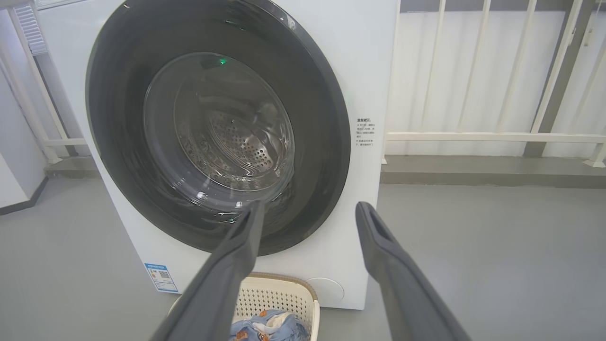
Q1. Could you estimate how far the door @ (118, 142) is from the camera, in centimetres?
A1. 44.9 cm.

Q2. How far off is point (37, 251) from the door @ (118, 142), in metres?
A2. 0.945 m.

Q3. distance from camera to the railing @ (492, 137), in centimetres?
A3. 119.6 cm.

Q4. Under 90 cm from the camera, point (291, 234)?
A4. Yes.

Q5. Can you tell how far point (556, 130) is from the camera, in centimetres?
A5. 118.0 cm.

